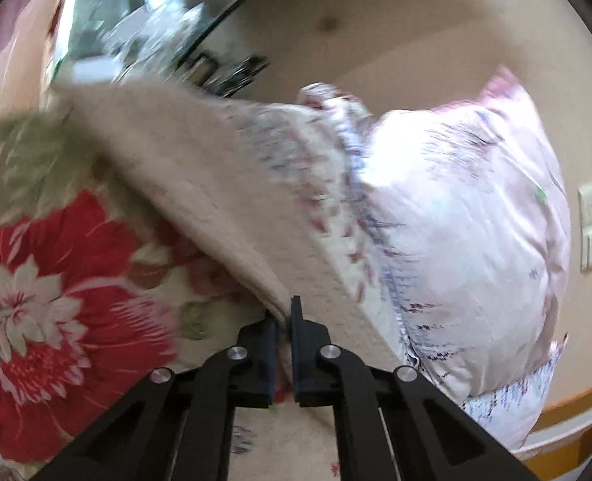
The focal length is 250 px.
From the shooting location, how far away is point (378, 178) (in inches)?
10.92

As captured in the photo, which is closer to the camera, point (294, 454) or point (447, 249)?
point (294, 454)

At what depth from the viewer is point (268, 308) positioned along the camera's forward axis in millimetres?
109

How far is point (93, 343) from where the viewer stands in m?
0.06

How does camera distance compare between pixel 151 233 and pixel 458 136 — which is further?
pixel 458 136

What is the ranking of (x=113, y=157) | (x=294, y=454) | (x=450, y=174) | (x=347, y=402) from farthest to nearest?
(x=450, y=174) > (x=294, y=454) > (x=113, y=157) > (x=347, y=402)

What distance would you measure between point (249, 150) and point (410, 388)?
158 millimetres

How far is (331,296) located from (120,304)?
14.2 centimetres

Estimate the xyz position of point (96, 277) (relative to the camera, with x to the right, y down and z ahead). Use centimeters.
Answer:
(-7.6, 1.4, 7.1)

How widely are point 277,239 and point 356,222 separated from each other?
0.14m

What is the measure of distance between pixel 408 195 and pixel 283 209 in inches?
6.71

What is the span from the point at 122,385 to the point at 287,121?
0.744 ft

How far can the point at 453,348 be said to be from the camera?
284 mm

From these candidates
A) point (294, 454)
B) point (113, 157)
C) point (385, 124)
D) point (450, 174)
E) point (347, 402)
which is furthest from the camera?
point (385, 124)

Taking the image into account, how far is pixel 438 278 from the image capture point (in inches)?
10.41

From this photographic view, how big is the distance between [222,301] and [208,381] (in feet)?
0.18

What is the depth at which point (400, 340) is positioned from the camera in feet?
1.07

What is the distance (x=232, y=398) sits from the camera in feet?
0.21

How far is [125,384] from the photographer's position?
0.07 metres

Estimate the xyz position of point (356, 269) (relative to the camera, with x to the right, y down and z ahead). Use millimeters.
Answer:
(62, 29, 247)

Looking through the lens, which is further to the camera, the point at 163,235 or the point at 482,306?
the point at 482,306

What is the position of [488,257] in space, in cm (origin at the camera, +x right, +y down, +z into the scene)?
(23.6, 1.9, 23.7)

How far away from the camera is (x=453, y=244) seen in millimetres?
249
